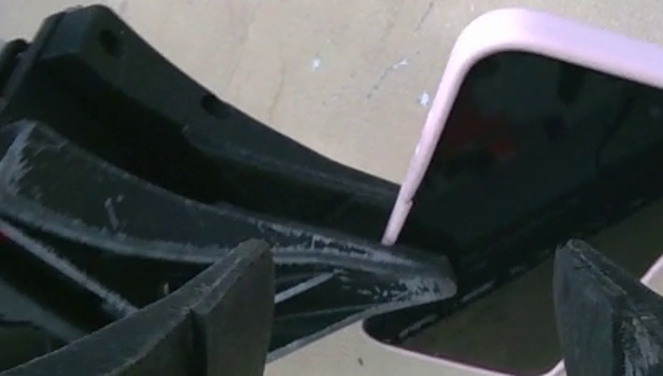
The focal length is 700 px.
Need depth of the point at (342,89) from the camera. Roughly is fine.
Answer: Roughly 33 cm from the viewpoint.
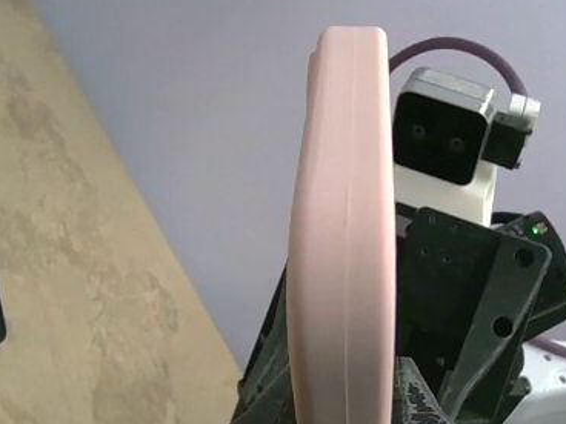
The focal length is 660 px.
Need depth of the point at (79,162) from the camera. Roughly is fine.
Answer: Roughly 70 cm from the viewpoint.
